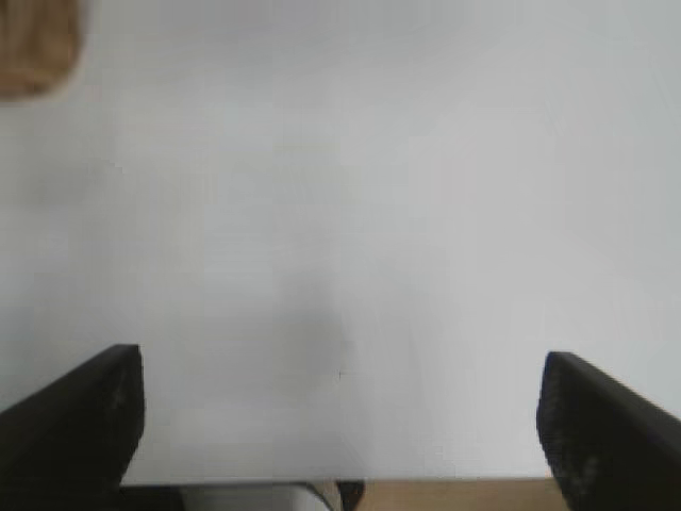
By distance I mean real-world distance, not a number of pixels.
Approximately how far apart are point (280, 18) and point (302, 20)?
12 millimetres

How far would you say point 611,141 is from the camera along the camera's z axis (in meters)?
0.283

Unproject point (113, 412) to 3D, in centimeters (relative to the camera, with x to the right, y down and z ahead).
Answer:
(-4.4, 3.2, 10.5)

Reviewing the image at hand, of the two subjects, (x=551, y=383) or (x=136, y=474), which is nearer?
(x=551, y=383)

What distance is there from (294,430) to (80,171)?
17.2cm

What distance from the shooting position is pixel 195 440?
10.59 inches

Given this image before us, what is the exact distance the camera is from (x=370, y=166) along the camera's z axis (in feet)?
0.932

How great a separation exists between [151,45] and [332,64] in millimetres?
94

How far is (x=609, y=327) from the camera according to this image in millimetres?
272

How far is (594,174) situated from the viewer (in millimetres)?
281

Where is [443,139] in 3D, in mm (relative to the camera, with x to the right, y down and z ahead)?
(52, -54, 285)

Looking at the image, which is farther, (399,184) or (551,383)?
(399,184)

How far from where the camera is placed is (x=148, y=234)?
282mm

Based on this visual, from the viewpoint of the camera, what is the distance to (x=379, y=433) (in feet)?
0.880

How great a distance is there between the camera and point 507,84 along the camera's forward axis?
28.8cm

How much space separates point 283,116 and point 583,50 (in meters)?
0.162

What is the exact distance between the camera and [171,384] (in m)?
0.272

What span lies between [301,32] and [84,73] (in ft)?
0.375

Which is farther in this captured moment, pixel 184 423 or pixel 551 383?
pixel 184 423

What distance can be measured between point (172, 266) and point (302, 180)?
3.14 inches

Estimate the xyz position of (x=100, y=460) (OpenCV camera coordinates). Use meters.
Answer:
(-0.045, 0.040, 0.102)
